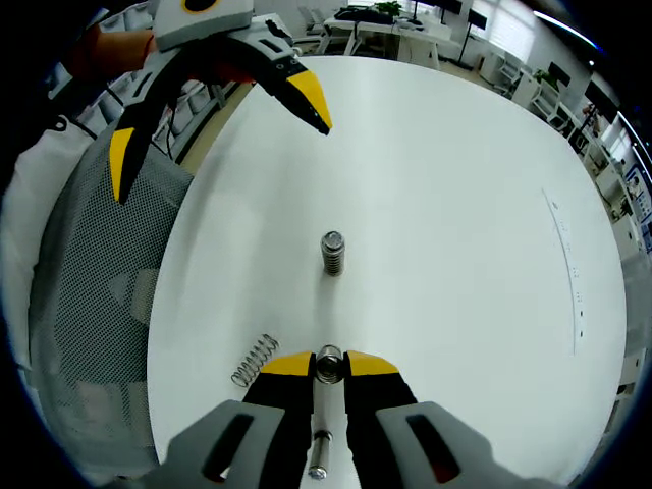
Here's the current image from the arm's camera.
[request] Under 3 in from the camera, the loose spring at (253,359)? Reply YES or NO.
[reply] NO.
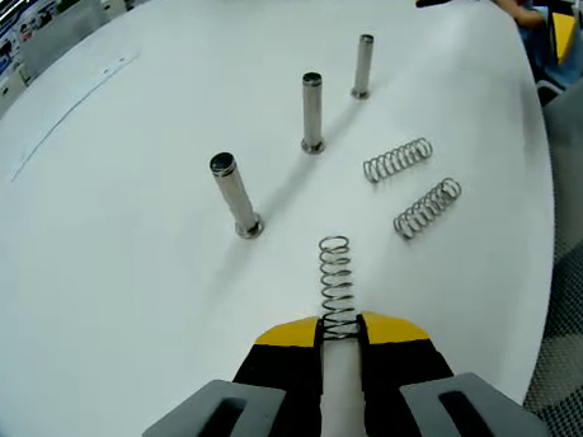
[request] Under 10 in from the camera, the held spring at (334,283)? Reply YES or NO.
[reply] YES.
